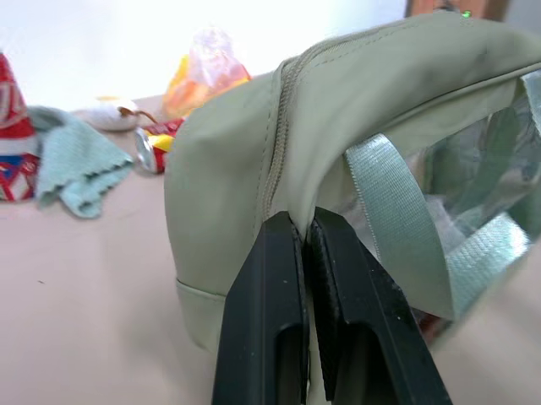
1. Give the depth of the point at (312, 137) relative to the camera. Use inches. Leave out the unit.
4.0
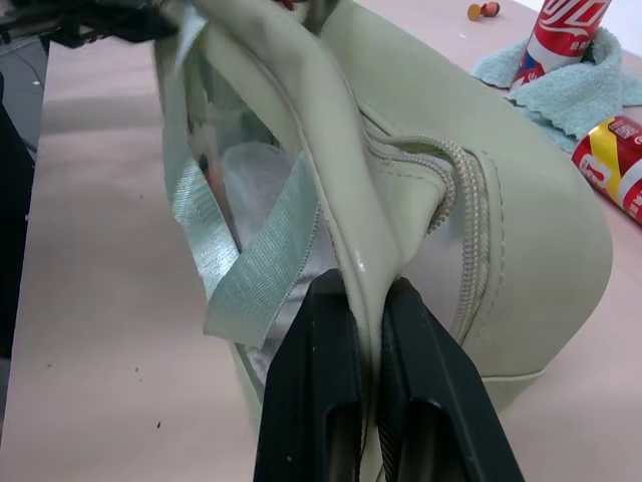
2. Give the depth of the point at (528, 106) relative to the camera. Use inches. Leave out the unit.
14.8
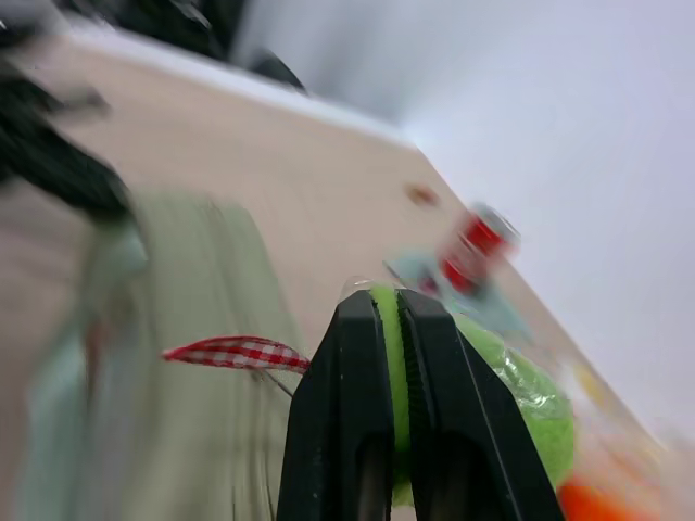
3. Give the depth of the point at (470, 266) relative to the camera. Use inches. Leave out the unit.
19.6
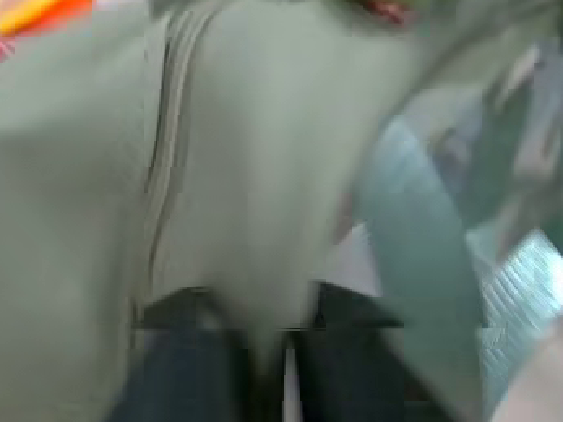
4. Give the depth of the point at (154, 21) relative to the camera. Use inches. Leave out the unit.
4.9
